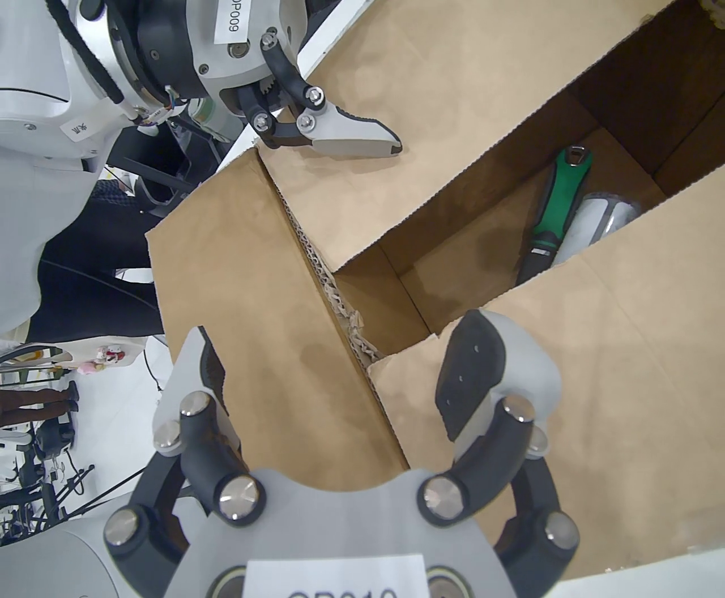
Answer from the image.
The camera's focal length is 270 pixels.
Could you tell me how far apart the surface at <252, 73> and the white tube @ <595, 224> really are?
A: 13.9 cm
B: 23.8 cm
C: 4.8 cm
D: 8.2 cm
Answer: B
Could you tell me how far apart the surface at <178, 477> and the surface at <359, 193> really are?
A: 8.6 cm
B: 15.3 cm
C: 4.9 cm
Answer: B
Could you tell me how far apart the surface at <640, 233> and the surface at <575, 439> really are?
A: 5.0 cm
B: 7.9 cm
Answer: B
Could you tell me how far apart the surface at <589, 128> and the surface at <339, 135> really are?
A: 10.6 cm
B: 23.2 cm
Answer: B
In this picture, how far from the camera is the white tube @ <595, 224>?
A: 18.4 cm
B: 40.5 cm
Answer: A
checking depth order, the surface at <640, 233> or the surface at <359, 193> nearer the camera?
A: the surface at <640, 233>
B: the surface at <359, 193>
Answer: A
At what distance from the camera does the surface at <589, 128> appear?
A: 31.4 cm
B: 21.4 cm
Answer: B
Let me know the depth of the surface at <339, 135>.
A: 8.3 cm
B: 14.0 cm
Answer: B
